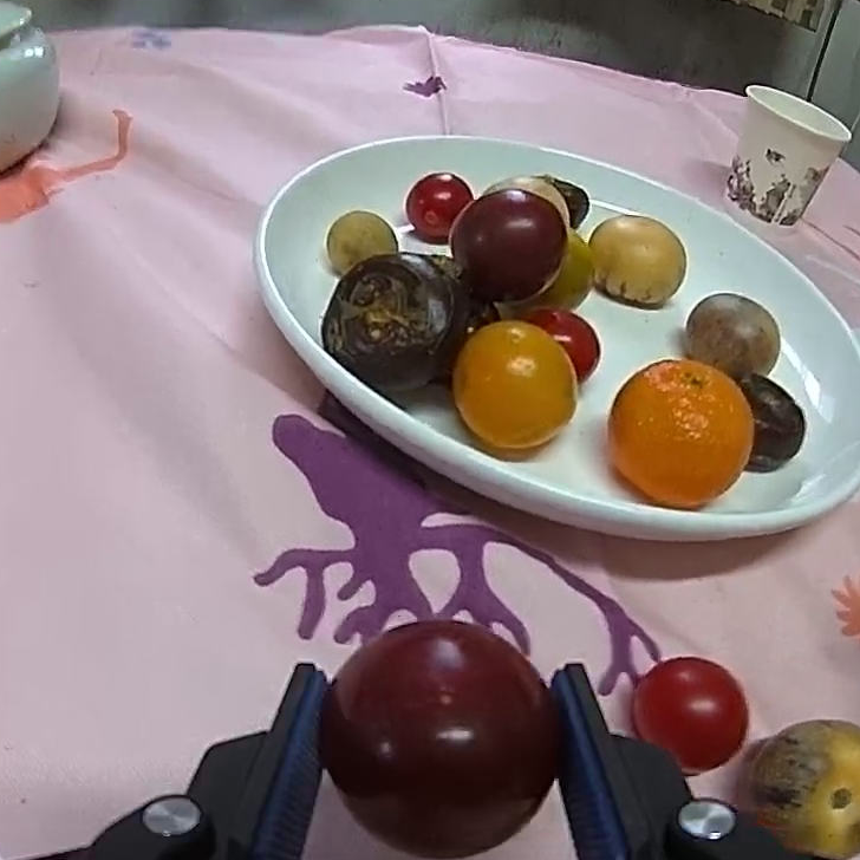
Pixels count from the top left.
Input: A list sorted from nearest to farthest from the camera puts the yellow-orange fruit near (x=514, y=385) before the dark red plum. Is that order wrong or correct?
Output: Wrong
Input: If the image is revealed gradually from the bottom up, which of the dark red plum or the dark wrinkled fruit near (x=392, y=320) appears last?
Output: The dark wrinkled fruit
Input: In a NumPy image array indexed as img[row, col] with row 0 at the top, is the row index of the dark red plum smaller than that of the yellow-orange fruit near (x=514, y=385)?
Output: No
